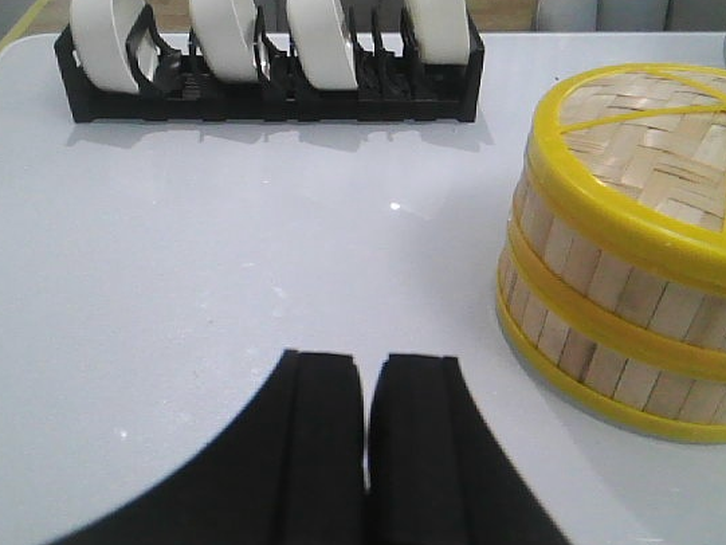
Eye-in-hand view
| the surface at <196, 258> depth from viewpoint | 509 mm |
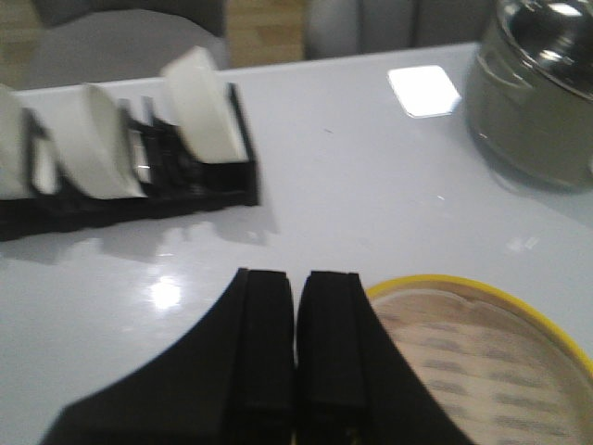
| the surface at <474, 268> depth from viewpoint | 514 mm |
